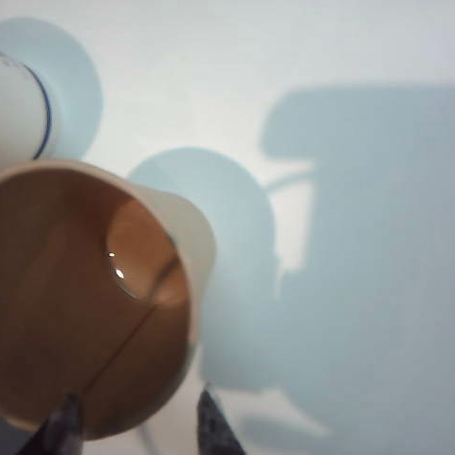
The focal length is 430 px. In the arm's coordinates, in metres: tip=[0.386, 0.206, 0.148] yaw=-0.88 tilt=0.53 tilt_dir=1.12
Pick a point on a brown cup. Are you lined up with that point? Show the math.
Brown cup: at (75, 267)
Spot straight below the gripper: (167, 360)
Error right in the image ≈ -0.055 m
Error up in the image ≈ 0.013 m
Image right, in the arm's axes = (cos(yaw), sin(yaw)) = (cos(-0.88), sin(-0.88)) = (0.637, -0.771)
Image up, in the arm's axes = (-sin(yaw), cos(yaw)) = (0.771, 0.637)
Move = error right × image right + error up × image up = -0.055 × (0.637, -0.771) + 0.013 × (0.771, 0.637) = (-0.025, 0.051) m
New position = tip + move = (0.386, 0.206) + (-0.025, 0.051) = (0.361, 0.257) m
Length of the move = √((-0.025)² + 0.051²) = 0.057 m
Lined up (within 0.02 m)? 0.057 ≥ 0.02, so no
